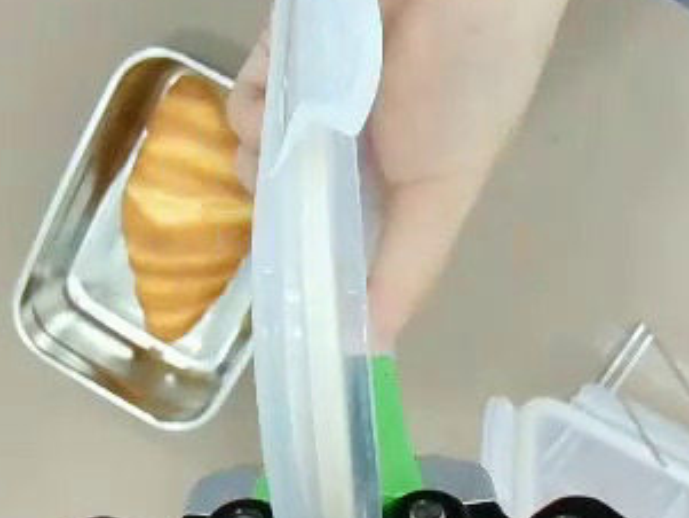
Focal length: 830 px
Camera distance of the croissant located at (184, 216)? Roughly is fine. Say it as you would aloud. forty-one centimetres
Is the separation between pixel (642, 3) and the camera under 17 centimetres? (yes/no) no
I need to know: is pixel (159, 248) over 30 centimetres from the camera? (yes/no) yes
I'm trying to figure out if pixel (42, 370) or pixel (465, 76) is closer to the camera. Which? pixel (465, 76)
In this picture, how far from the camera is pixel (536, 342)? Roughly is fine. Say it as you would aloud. forty-six centimetres
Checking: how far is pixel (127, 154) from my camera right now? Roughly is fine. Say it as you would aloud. forty-six centimetres
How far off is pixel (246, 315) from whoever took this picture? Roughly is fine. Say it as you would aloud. forty-eight centimetres
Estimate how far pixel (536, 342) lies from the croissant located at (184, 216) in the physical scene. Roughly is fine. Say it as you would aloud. twenty-one centimetres
